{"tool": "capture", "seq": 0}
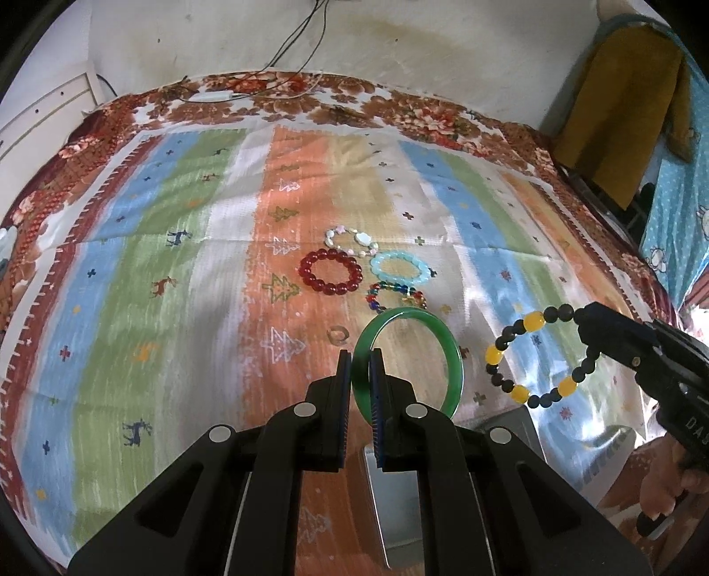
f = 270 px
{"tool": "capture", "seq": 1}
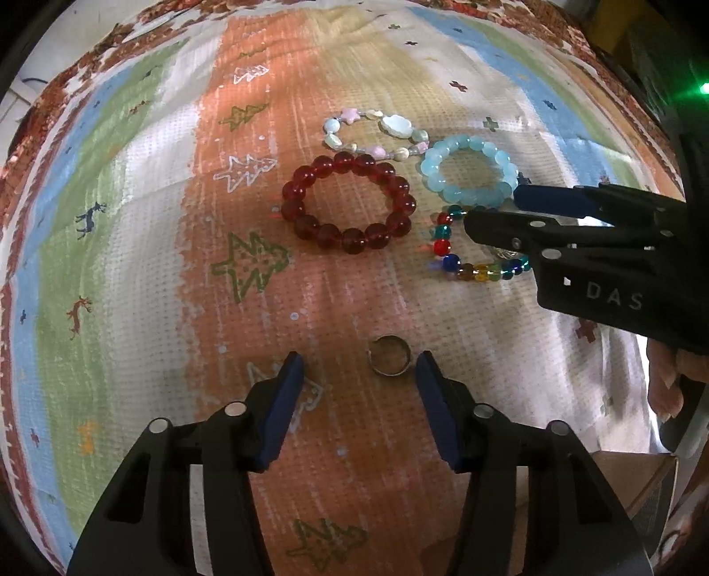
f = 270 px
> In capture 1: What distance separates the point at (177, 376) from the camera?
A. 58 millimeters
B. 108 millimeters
B
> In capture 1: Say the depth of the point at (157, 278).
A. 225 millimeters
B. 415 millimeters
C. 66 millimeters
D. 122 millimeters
D
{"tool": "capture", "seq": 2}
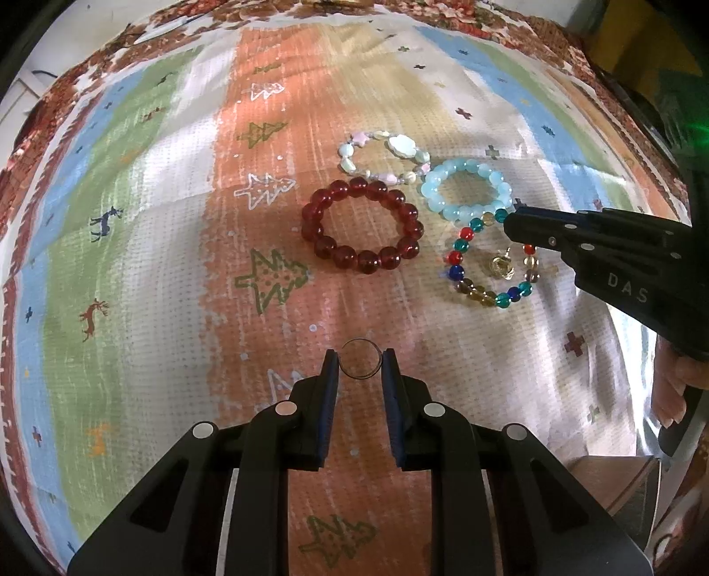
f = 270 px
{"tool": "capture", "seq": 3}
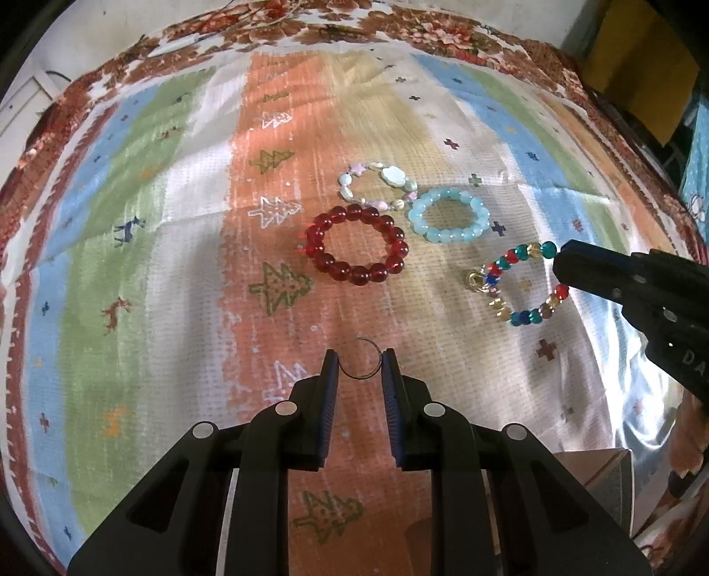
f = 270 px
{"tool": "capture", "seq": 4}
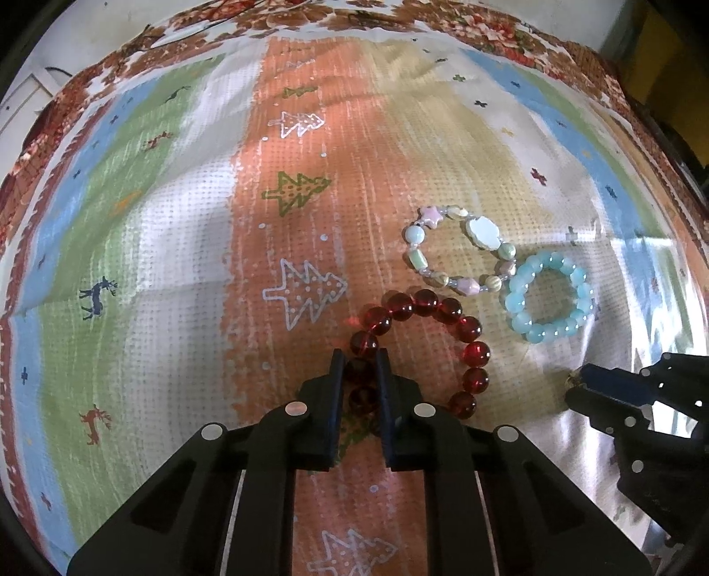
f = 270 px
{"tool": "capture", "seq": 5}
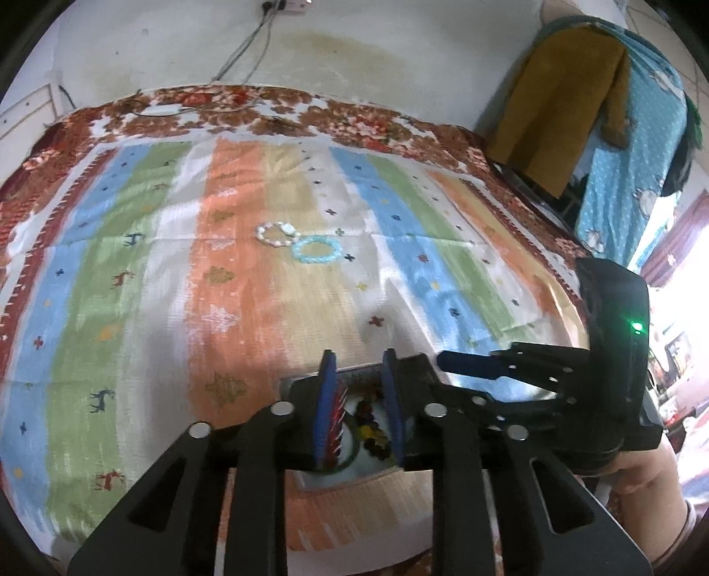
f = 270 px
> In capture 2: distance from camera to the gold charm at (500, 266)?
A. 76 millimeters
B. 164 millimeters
B
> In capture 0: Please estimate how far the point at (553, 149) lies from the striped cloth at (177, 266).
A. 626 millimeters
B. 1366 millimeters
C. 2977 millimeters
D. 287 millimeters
B
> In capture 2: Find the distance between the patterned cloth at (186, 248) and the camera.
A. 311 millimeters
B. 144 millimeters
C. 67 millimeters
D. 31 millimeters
B
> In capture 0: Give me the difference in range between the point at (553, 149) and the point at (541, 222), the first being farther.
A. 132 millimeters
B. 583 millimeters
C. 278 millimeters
C
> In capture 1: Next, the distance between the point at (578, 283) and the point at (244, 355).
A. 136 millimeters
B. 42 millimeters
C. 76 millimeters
A
